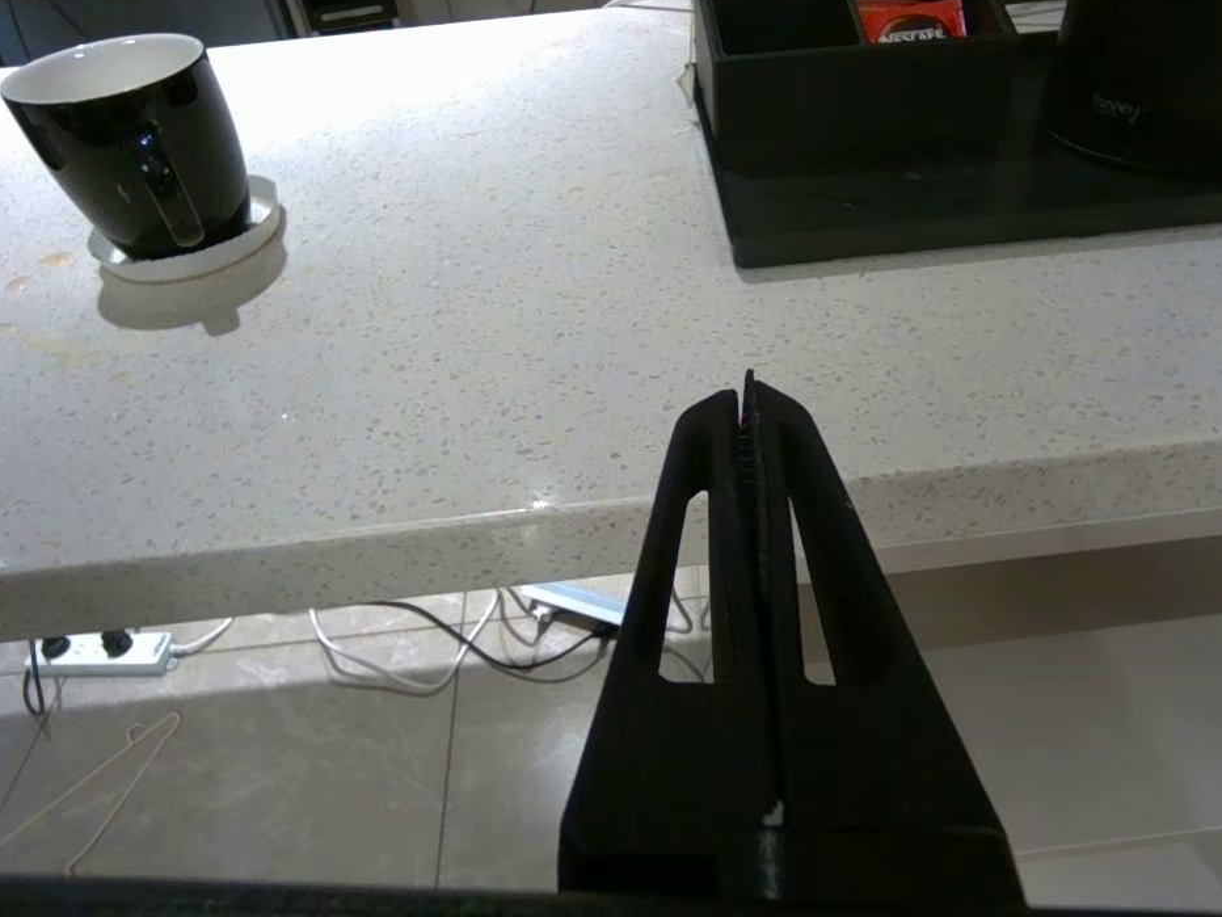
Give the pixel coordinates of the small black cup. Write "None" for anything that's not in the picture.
x=137, y=137
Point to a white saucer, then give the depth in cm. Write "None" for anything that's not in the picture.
x=218, y=259, 41 centimetres
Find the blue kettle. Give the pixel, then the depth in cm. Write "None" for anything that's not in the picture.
None
